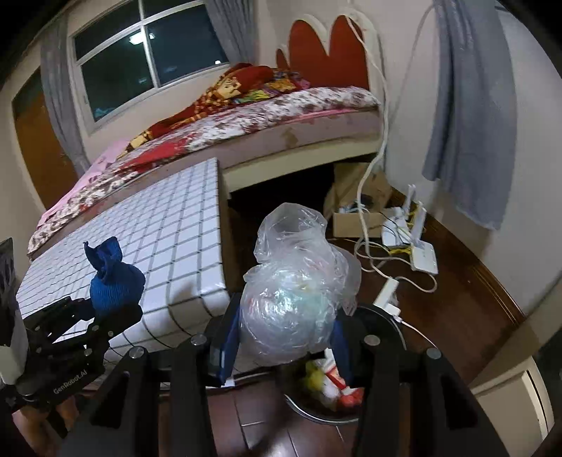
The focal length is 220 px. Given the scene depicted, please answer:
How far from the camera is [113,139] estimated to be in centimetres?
149.7

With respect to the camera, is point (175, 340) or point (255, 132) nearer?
point (175, 340)

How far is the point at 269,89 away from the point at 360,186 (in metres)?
1.11

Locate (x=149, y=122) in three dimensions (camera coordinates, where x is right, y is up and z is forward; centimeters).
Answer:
(-131.8, 117.6, 157.2)

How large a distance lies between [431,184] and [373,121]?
0.36m

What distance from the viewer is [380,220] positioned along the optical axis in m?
0.79

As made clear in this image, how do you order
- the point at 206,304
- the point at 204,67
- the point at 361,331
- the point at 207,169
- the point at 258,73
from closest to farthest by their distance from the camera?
1. the point at 361,331
2. the point at 206,304
3. the point at 207,169
4. the point at 258,73
5. the point at 204,67

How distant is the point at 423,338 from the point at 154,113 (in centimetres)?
250.6

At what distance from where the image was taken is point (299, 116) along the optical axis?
70.7 cm

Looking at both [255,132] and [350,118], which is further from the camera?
[350,118]

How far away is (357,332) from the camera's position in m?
0.08

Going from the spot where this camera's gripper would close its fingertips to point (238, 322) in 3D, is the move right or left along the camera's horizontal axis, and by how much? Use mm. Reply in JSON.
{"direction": "left", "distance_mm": 23}

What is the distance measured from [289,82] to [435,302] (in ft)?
4.96

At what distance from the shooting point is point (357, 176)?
956mm

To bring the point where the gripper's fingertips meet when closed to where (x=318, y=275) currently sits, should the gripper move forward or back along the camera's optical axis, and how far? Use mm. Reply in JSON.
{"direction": "back", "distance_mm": 34}

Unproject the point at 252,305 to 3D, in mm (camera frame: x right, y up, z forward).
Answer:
(-15, -31, 101)

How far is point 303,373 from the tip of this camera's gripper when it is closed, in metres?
0.45

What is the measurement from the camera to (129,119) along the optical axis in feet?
4.83

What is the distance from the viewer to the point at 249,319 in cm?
9.8

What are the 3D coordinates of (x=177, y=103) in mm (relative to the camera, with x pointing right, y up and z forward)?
(-1024, 1342, 1576)

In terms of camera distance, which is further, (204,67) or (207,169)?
(204,67)

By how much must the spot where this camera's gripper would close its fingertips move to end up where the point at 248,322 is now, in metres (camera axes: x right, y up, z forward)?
(-0.018, -0.002, -0.030)

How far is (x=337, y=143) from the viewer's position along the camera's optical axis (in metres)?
0.80

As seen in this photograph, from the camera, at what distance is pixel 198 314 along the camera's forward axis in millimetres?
232

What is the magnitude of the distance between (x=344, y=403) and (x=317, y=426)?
0.13m

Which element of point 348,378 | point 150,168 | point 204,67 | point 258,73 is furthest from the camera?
point 204,67

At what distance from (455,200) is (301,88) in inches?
48.72
